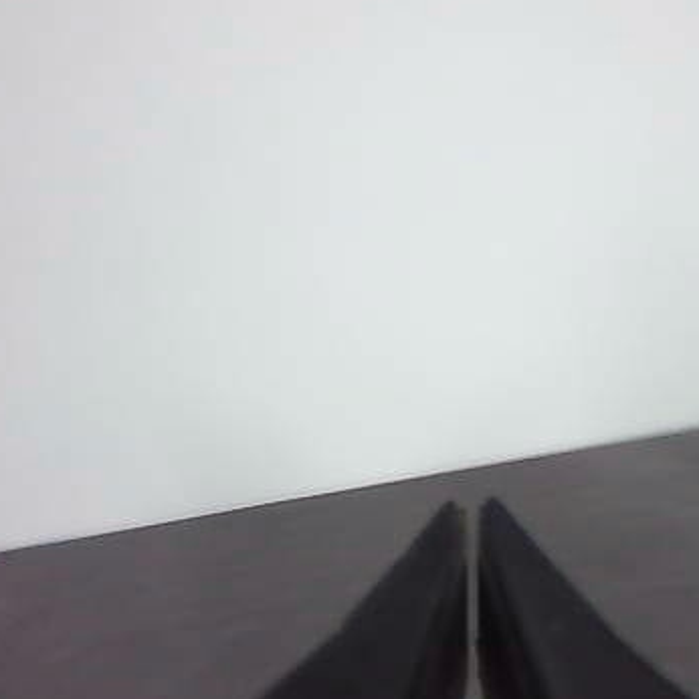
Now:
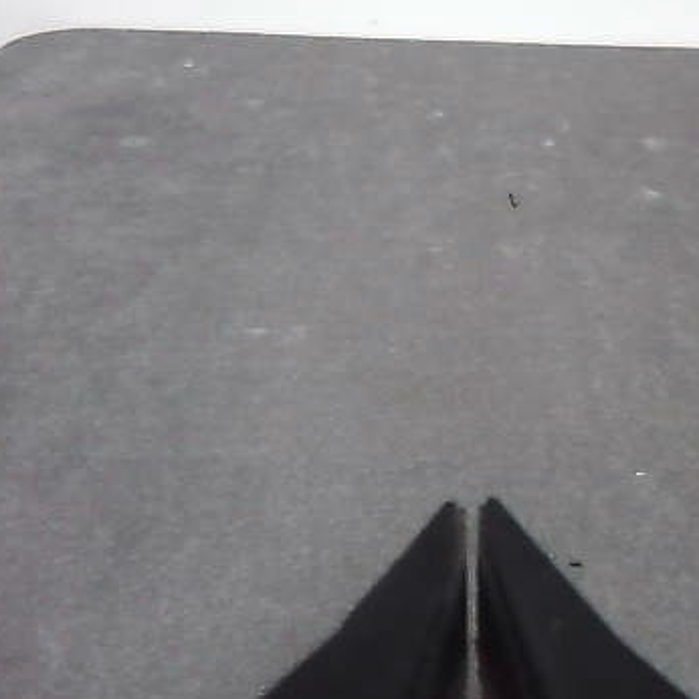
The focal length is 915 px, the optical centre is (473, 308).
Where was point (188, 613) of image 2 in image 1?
out of view
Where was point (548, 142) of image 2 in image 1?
hidden
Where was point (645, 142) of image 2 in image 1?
hidden
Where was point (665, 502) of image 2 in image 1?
out of view
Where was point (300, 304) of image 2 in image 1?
out of view
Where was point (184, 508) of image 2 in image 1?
out of view
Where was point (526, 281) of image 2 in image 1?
out of view
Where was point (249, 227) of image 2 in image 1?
out of view
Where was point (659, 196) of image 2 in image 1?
out of view
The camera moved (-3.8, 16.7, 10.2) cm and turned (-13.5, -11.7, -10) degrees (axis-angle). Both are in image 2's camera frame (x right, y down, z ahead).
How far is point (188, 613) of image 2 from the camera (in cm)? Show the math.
Match in image 1: out of view, so can't triangulate
Depth ≈ 25.1 cm
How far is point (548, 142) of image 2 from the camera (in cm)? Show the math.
Match in image 1: hidden, so can't triangulate
Depth ≈ 54.1 cm
